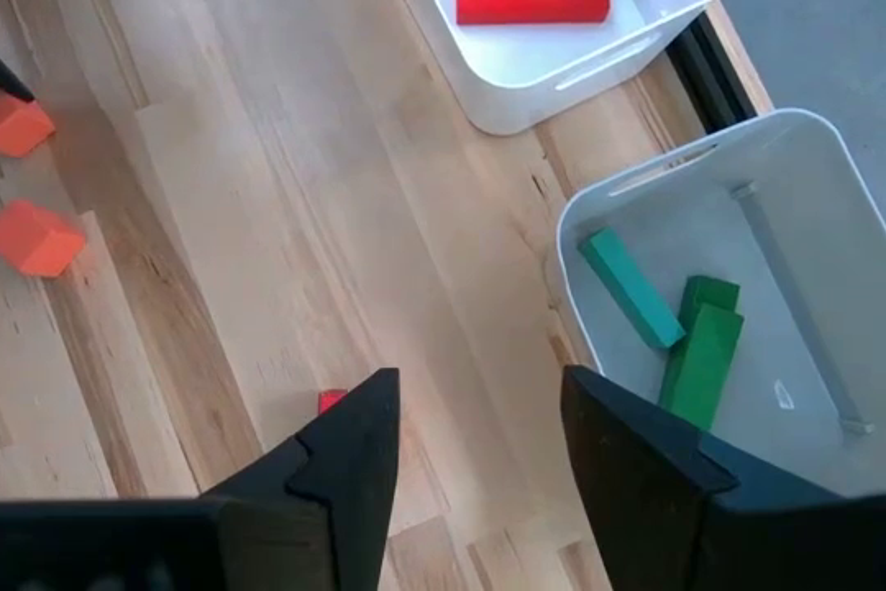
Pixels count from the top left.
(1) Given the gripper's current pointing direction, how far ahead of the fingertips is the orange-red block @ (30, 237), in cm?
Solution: Around 18.9 cm
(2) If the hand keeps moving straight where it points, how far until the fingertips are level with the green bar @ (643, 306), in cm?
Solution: Around 17.3 cm
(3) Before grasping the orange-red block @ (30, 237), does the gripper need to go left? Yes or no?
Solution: Yes
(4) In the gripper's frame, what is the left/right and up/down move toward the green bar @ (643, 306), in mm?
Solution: Right 102 mm and down 51 mm
